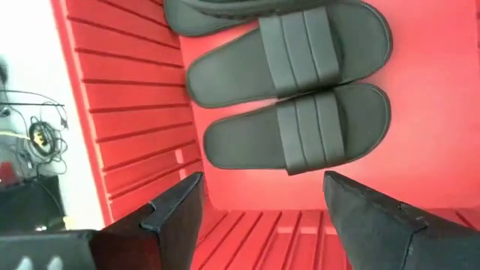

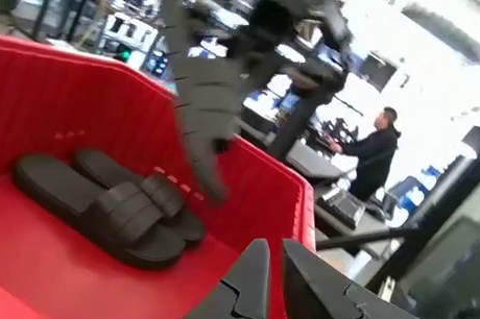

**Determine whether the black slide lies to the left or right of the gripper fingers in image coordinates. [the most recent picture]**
Left

